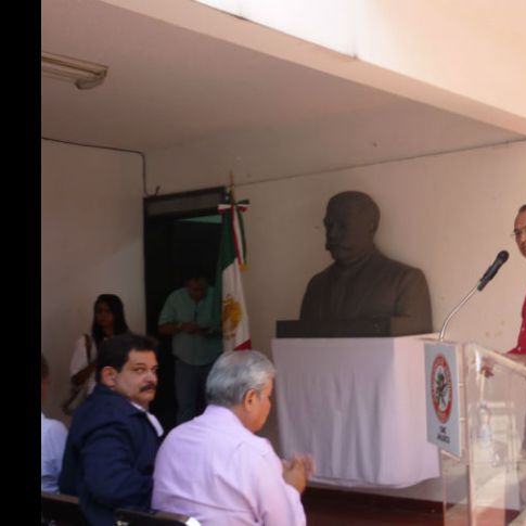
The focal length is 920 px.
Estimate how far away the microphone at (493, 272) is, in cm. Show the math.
Edges: (507, 251), (476, 289)
True span across the line of sight ≈ 19.7 cm
Apparent span = sqrt((507 - 476)^2 + (289 - 251)^2) = 49 px
Depth = focal length * true span / apparent span = 920 * 19.7 / 49 = 369.9 cm
